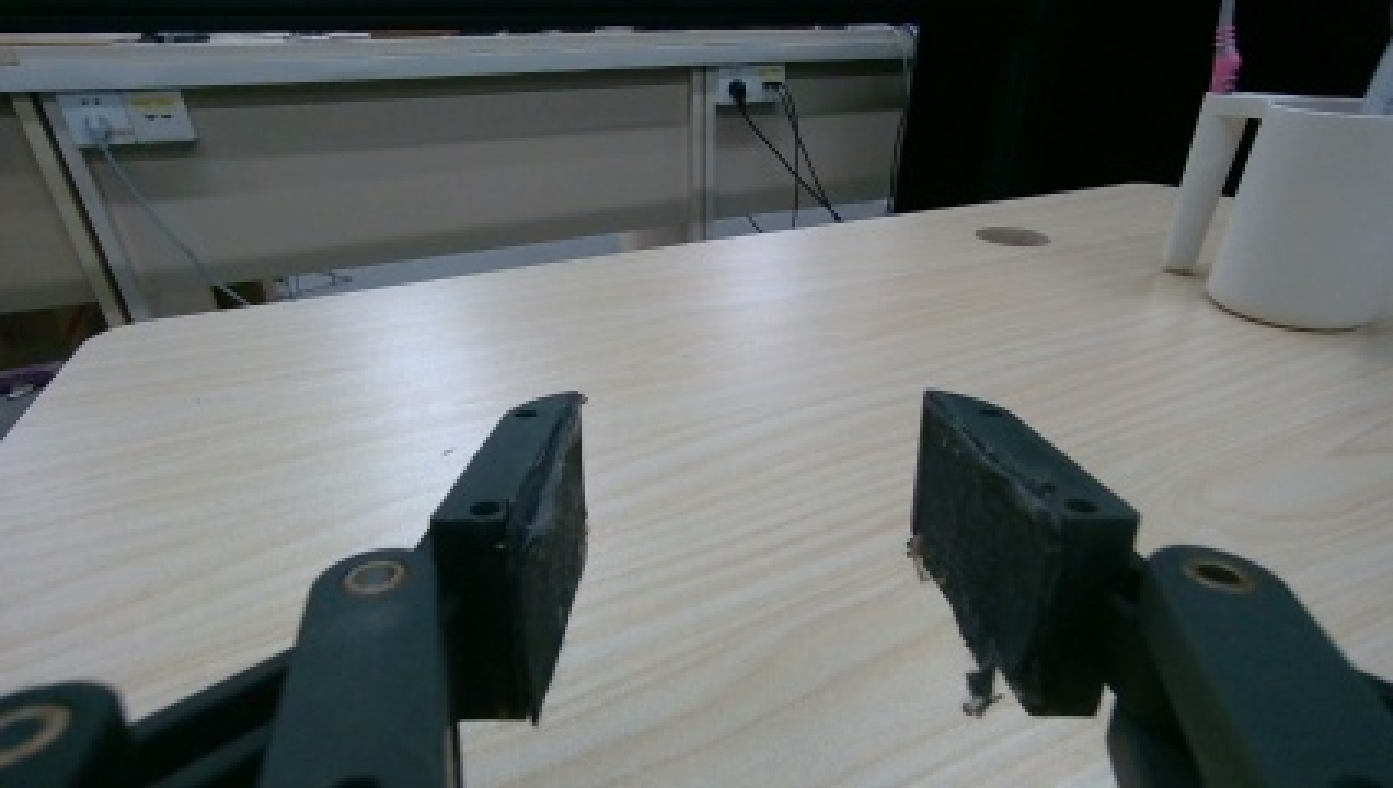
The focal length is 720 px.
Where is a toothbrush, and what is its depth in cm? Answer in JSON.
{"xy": [1227, 37], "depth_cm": 37.1}
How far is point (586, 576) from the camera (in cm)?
19.9
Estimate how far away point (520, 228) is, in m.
1.565
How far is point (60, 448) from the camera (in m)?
0.261
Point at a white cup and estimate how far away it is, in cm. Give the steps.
Location: (1302, 264)
Edge pixels: (1278, 96), (1278, 323)
Apparent span = 323 − 96 = 227 px
Real span ≈ 10.5 cm
Depth = focal length × real span / apparent span = 720 × 10.5 / 227 = 33.3 cm
